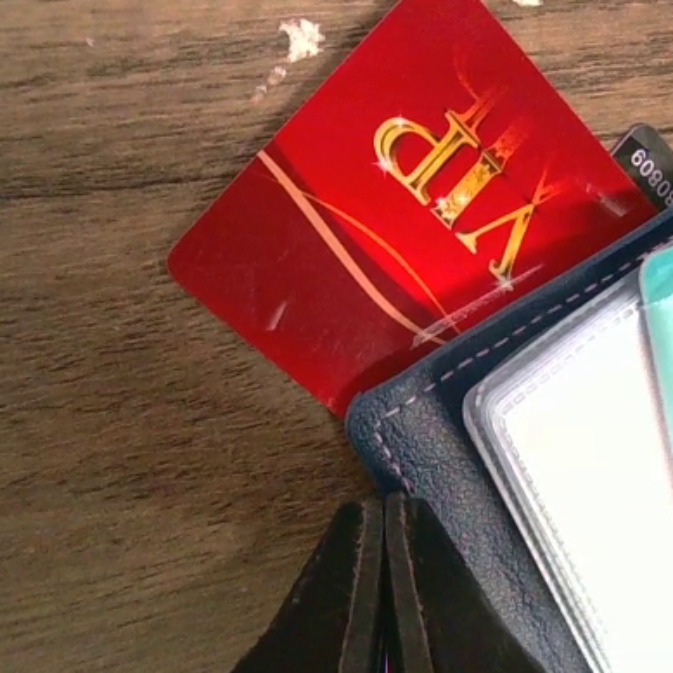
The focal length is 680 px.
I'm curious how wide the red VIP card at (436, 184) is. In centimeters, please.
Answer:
3.8 cm.
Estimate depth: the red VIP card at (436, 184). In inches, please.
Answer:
3.6 in.
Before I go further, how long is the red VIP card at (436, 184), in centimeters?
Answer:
5.5 cm.
